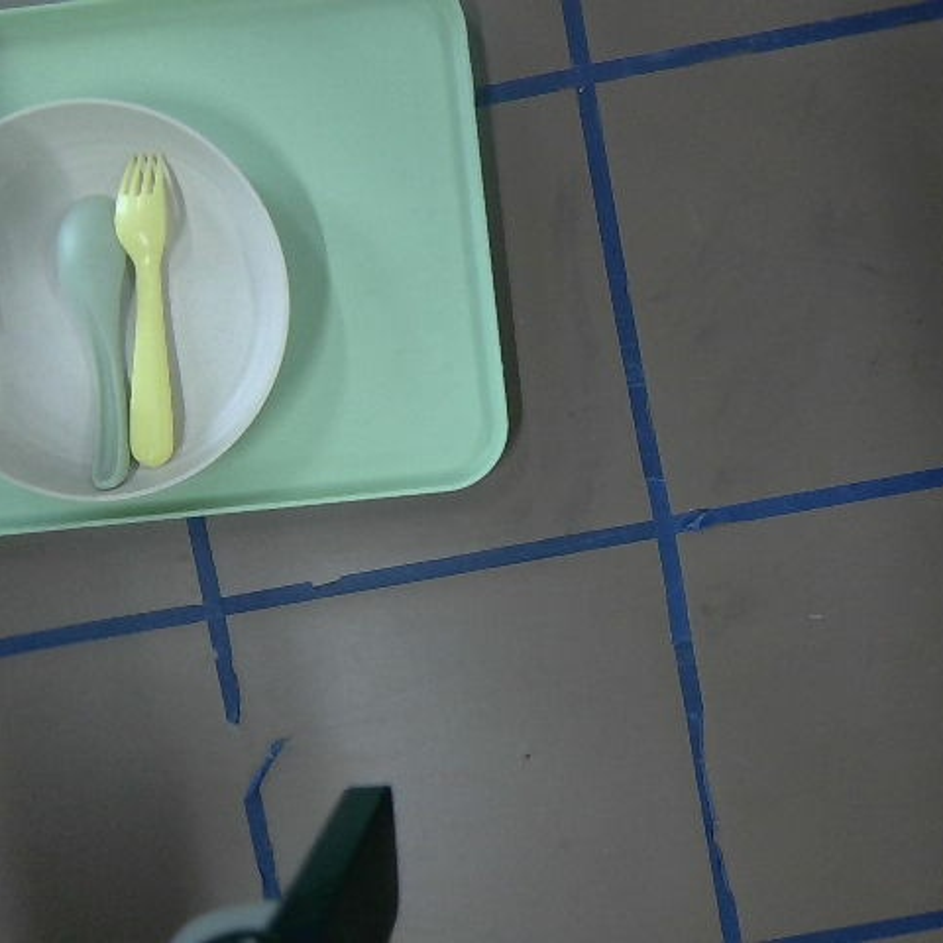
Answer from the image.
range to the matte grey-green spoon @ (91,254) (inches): 18.4
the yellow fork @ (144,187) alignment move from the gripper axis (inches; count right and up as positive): (-9.7, 6.7)
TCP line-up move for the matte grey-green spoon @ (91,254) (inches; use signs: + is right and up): (-10.8, 5.4)
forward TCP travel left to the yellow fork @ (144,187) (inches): 12.5
